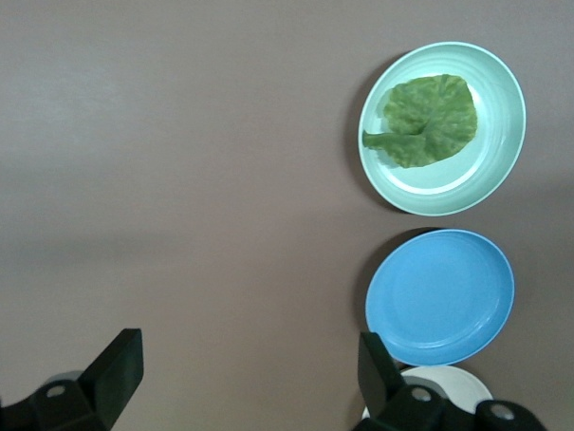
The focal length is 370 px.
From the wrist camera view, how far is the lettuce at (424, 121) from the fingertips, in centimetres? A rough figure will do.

It's 37 centimetres.

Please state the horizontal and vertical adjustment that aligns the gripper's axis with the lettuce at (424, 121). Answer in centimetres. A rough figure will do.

Shift 19 centimetres to the right and 14 centimetres up.

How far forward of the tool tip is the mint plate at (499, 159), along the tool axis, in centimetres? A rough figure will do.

That'd be 29 centimetres.

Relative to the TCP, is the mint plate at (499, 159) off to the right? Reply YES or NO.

YES

